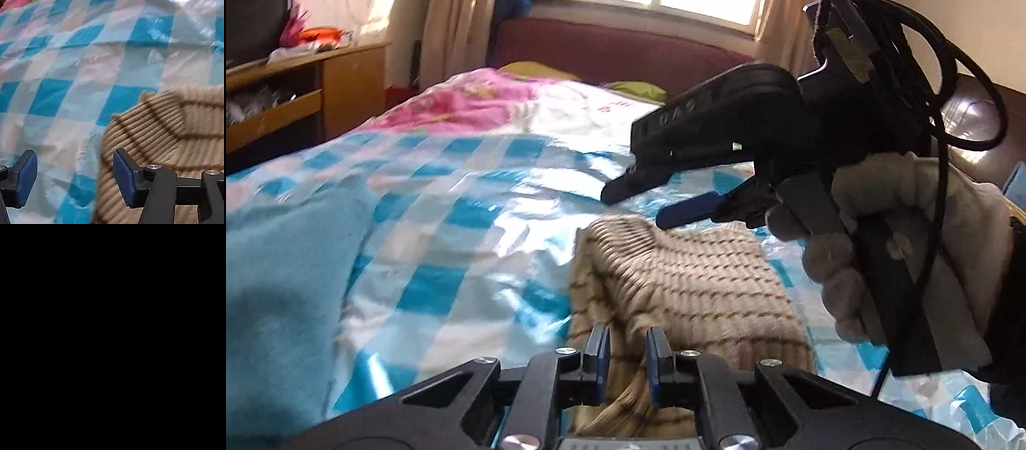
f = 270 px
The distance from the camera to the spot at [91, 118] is 30 centimeters.
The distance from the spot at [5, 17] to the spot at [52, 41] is 28 centimeters.
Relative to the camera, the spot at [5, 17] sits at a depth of 62 centimeters.
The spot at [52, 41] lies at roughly 44 centimeters from the camera.
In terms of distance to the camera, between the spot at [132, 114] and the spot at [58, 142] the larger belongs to the spot at [58, 142].
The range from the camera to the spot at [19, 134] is 34 centimeters.
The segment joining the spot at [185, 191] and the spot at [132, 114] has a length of 14 centimeters.
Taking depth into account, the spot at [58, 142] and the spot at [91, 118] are 5 centimeters apart.
